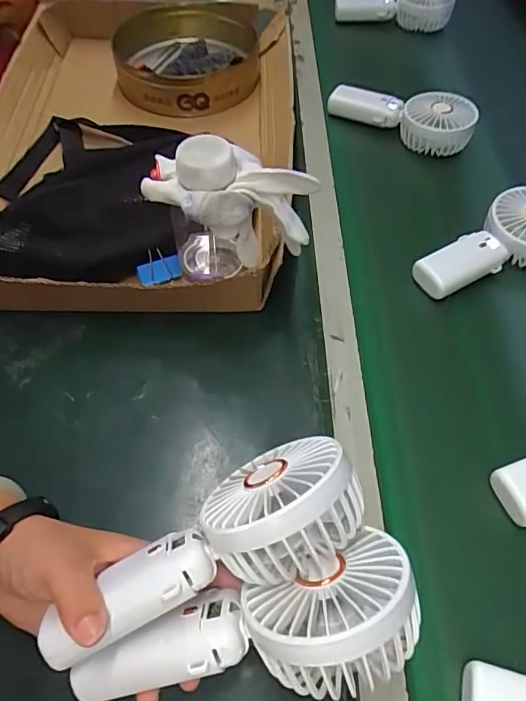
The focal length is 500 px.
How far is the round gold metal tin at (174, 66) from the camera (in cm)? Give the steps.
Endpoints: (113, 58), (259, 58)
Real size: about 19.3 cm
Size in the image = 259 - 113 = 146 px
Distance from the camera = focal length * real size / size in the image = 500 * 19.3 / 146 = 66.1 cm
